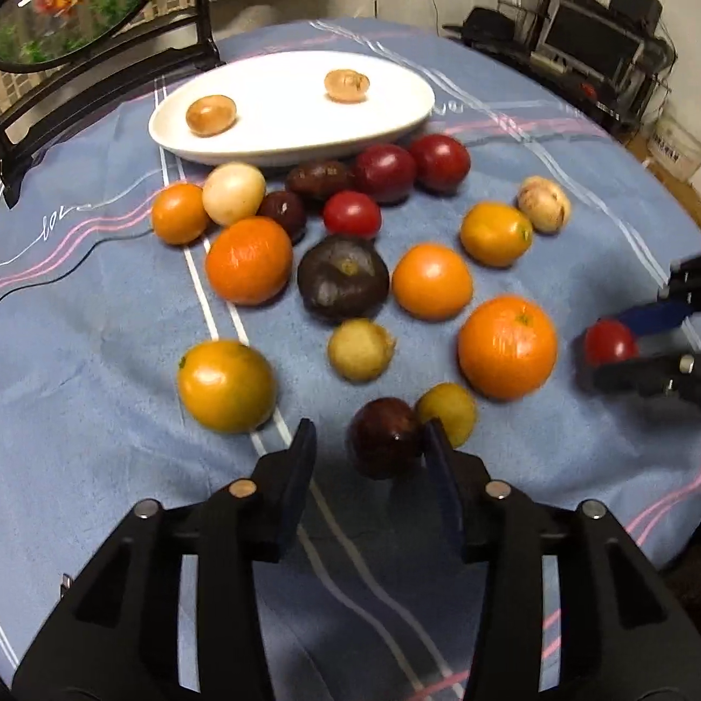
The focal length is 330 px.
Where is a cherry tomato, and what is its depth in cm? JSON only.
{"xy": [351, 213], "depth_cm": 16.3}
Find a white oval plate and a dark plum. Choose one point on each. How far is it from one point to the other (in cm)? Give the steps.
White oval plate: at (291, 116), depth ≈ 23.8 cm
Dark plum: at (383, 438), depth ≈ 11.4 cm
Gap in the image plane ≈ 24.4 cm
Depth gap = 23.8 - 11.4 = 12.4 cm
Straight-line distance = sqrt(gap in the image plane^2 + depth gap^2) = sqrt(24.4^2 + 12.4^2) = 27.4 cm
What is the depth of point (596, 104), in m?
0.60
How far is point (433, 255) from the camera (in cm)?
14.5
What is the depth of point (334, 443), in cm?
13.4
